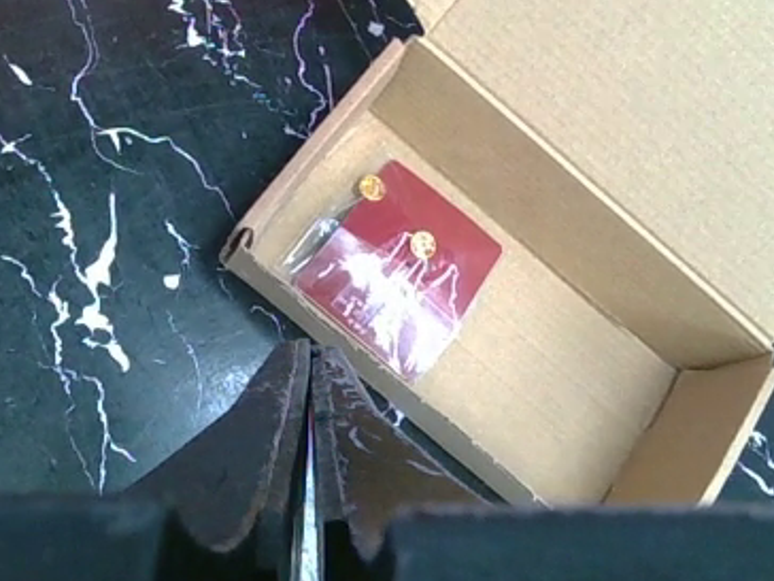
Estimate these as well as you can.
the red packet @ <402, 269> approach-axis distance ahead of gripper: 12.4 cm
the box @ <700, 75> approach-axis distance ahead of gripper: 14.6 cm
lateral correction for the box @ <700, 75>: right
